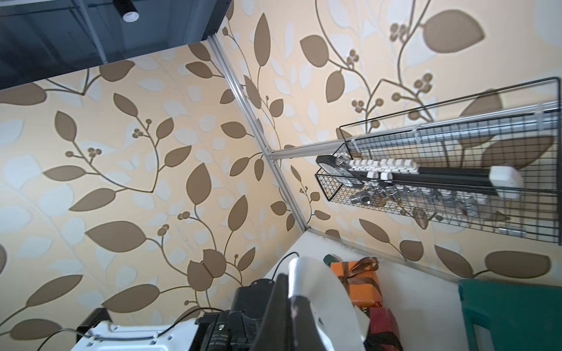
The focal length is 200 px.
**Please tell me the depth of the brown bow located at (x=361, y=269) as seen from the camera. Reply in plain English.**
The camera sees the brown bow located at (x=361, y=269) at a depth of 59.8cm.

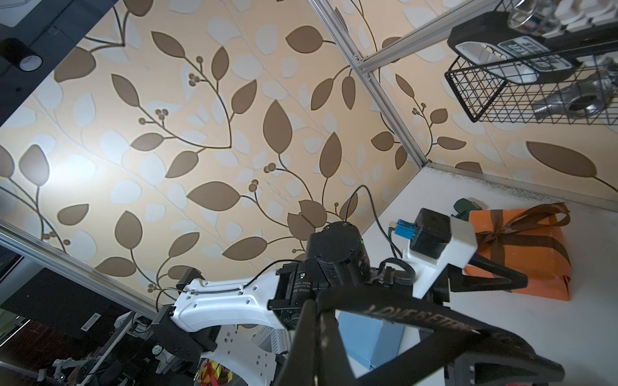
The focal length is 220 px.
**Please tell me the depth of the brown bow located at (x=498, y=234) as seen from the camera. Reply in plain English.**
The camera sees the brown bow located at (x=498, y=234) at a depth of 42.4cm.

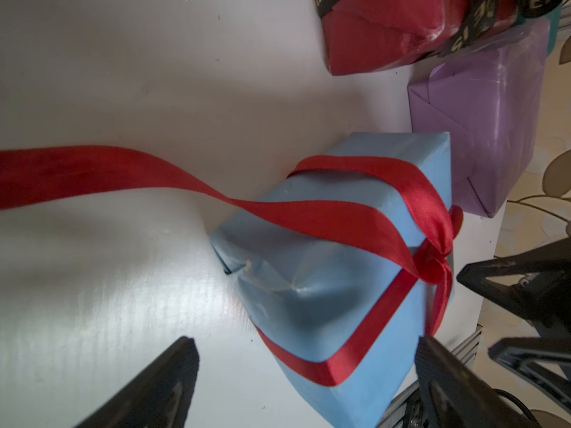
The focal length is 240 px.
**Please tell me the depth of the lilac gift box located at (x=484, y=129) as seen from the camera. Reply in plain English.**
The camera sees the lilac gift box located at (x=484, y=129) at a depth of 18.7cm.

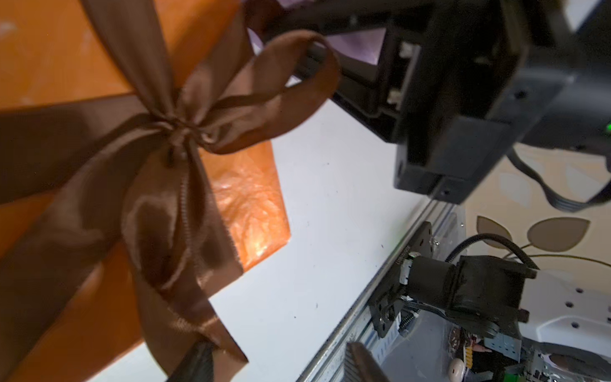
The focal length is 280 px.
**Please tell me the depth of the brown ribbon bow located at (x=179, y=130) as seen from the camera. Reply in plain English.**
The camera sees the brown ribbon bow located at (x=179, y=130) at a depth of 9.5cm.

